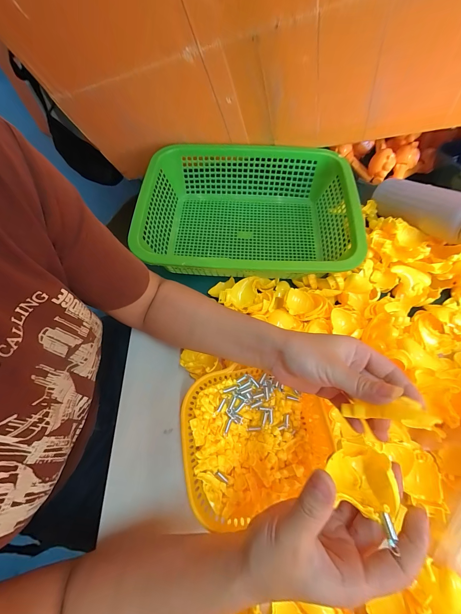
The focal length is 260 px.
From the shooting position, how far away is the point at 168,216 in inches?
18.90

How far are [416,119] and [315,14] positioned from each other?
0.228 metres

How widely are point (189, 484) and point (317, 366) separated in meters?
0.194

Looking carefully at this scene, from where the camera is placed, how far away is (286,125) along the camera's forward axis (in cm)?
50.3

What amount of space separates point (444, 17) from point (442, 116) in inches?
4.39

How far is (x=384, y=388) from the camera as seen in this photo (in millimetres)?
206

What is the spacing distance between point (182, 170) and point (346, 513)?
552 millimetres

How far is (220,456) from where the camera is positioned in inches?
11.95

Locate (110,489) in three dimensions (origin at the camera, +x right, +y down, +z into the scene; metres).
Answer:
(-0.153, 0.234, 0.327)

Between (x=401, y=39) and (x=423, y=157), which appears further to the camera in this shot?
(x=423, y=157)

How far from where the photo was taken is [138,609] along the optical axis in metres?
0.217

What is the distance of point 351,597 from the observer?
17.0cm

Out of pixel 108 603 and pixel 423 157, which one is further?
pixel 423 157

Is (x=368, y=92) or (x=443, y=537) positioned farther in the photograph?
(x=368, y=92)

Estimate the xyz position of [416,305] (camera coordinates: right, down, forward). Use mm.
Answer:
(300, -3, 415)

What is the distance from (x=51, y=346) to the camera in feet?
0.801

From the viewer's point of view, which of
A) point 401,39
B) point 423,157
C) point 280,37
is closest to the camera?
point 280,37

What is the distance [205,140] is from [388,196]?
0.346 metres

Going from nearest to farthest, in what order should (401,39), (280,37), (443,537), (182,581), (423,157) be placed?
(182,581) → (443,537) → (280,37) → (401,39) → (423,157)

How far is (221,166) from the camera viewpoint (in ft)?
1.595

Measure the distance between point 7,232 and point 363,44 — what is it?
488 millimetres

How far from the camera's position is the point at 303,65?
0.369 meters

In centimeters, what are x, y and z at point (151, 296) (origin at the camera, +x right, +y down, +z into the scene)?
(-10.8, -1.4, 35.0)
